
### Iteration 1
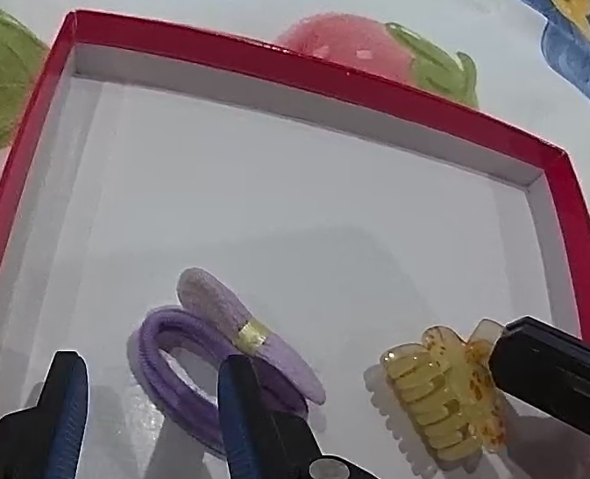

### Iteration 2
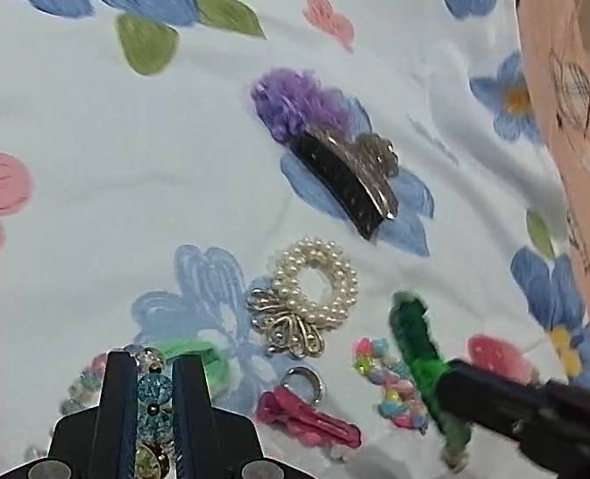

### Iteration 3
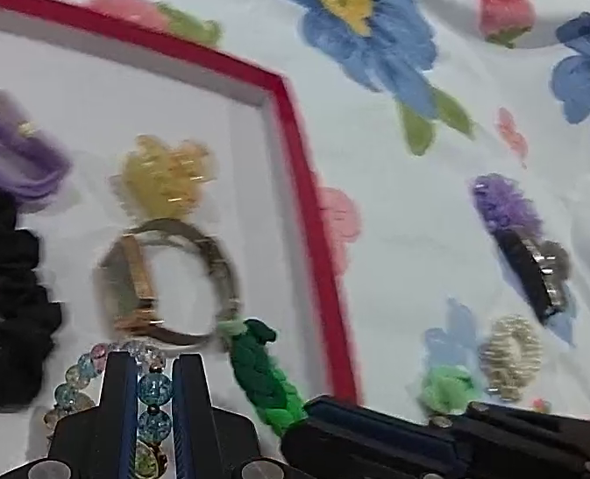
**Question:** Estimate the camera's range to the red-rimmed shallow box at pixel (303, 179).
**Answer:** approximately 28.4 centimetres

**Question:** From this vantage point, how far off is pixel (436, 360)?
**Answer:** approximately 32.0 centimetres

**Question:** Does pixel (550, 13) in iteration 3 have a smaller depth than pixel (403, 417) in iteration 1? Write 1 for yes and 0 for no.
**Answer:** 0

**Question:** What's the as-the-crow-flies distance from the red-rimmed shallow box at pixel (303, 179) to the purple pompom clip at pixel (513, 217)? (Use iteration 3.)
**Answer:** approximately 28.0 centimetres

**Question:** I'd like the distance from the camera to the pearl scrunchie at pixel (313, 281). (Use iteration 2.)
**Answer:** approximately 32.7 centimetres

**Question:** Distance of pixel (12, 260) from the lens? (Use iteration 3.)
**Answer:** approximately 17.2 centimetres

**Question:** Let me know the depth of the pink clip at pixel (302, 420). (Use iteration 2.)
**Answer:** approximately 25.8 centimetres

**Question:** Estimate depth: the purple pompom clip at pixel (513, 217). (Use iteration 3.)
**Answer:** approximately 47.8 centimetres

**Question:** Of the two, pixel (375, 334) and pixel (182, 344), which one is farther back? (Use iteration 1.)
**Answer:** pixel (375, 334)

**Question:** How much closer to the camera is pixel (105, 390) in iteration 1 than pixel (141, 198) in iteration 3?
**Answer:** 10.6 centimetres

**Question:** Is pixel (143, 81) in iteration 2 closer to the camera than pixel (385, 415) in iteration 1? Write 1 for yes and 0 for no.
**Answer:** 0

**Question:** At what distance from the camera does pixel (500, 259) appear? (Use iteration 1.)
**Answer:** approximately 20.9 centimetres

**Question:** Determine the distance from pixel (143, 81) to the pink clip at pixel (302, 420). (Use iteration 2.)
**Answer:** approximately 23.0 centimetres

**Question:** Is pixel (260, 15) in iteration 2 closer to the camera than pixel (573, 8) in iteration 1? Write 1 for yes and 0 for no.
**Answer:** 0

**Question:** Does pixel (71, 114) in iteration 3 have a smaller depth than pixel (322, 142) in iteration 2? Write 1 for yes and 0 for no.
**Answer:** 1

